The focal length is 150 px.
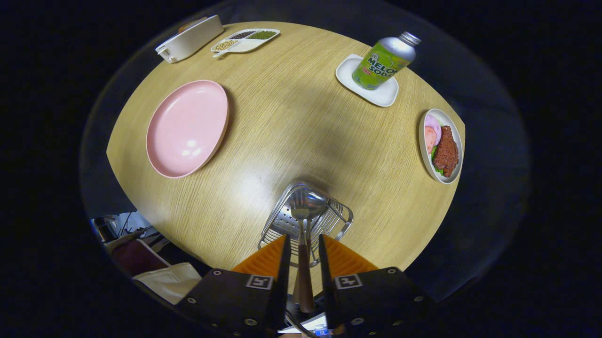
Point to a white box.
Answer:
(189,38)

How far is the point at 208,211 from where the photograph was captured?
0.234 metres

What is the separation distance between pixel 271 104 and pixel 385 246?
0.401 meters

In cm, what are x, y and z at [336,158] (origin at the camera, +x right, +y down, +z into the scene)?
(5.3, -3.2, 25.1)

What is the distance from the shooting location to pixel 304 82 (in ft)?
0.779

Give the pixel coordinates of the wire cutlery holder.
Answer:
(339, 217)

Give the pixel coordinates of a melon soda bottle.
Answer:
[384,62]

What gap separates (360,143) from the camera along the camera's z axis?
0.253m

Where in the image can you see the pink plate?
(187, 127)

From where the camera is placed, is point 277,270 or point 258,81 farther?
point 258,81

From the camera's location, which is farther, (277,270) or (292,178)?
(292,178)

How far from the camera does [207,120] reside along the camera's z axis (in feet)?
0.717

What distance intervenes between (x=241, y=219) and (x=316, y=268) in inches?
7.23

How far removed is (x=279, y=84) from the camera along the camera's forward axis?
234mm

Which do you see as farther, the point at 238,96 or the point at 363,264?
the point at 238,96

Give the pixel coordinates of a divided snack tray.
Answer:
[245,40]

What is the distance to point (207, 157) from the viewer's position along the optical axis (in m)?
0.200

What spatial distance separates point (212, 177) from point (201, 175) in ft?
0.081

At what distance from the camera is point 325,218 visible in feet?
0.815

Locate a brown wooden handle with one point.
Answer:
(304, 274)

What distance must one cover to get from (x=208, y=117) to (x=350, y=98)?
263 mm

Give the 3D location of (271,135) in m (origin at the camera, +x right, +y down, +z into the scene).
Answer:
(-0.053, -0.074, 0.240)

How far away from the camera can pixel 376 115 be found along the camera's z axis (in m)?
0.253
